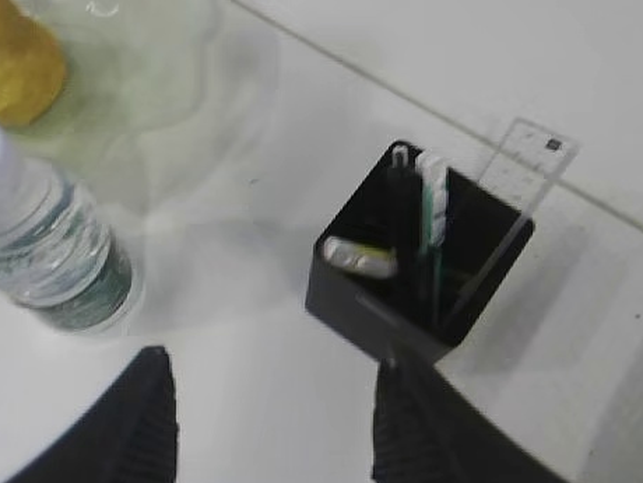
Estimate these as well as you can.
Seen from the camera, which is farther off, the surface at (529,88) or the surface at (565,440)?
surface at (529,88)

From the camera, how far is the surface at (559,415)? Use centimetres. Number only.
38.7

The surface at (62,375) — depth? Use centimetres. Number only.
38.0

